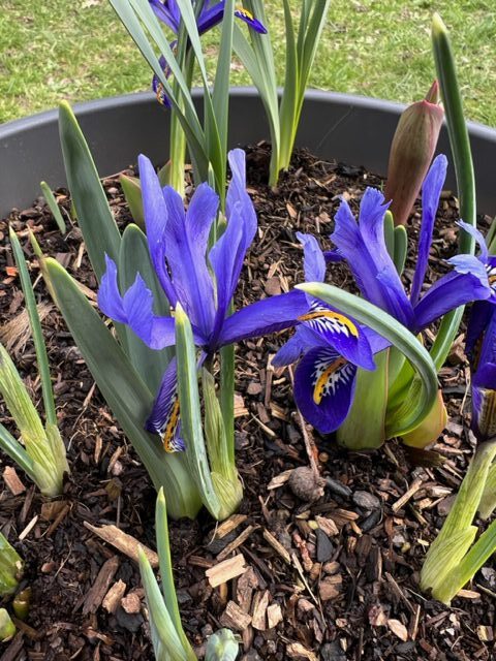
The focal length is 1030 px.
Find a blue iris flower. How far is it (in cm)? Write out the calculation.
Location: (193, 280)
Opposite edges: (173, 449), (230, 152)
Apparent size = √((230 - 173)² + (449 - 152)²) = 302 px
Actual size ≈ 9.1 cm
Depth = focal length × actual size / apparent size = 1030 × 9.1 / 302 = 31.0 cm
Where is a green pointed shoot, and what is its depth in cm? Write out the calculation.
Location: (459, 168)
Opposite edges: (437, 13), (440, 367)
Apparent size = √((440 - 437)² + (367 - 13)²) = 354 px
Actual size ≈ 11.3 cm
Depth = focal length × actual size / apparent size = 1030 × 11.3 / 354 = 32.9 cm
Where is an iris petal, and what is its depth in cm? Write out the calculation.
Location: (428, 220)
Opposite edges: (413, 304), (439, 154)
Apparent size = √((439 - 413)² + (304 - 154)²) = 152 px
Actual size ≈ 4.7 cm
Depth = focal length × actual size / apparent size = 1030 × 4.7 / 152 = 31.8 cm
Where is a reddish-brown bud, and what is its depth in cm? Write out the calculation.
Location: (412, 153)
Opposite edges: (395, 224), (434, 81)
Apparent size = √((434 - 395)² + (224 - 81)²) = 148 px
Actual size ≈ 6.3 cm
Depth = focal length × actual size / apparent size = 1030 × 6.3 / 148 = 43.8 cm
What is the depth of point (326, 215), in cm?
53.3
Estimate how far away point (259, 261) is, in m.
0.50
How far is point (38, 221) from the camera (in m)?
0.53
